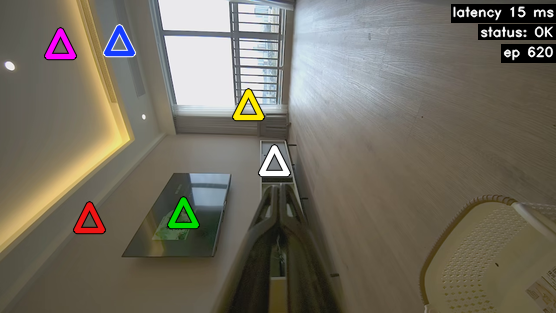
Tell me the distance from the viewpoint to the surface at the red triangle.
2.28 m

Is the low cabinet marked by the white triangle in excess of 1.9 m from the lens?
yep

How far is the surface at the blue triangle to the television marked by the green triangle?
2.87 m

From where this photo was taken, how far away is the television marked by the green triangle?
2.18 m

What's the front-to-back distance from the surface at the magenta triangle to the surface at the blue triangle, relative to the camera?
0.82 m

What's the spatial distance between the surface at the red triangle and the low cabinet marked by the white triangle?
2.10 m

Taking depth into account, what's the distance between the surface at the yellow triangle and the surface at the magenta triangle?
2.66 m

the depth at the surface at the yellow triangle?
4.15 m

